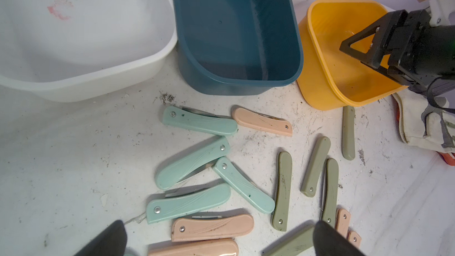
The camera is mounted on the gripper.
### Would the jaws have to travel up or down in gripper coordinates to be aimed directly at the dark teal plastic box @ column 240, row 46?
up

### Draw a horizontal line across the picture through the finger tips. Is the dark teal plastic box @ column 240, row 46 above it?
yes

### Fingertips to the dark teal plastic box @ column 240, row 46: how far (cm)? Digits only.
25.5

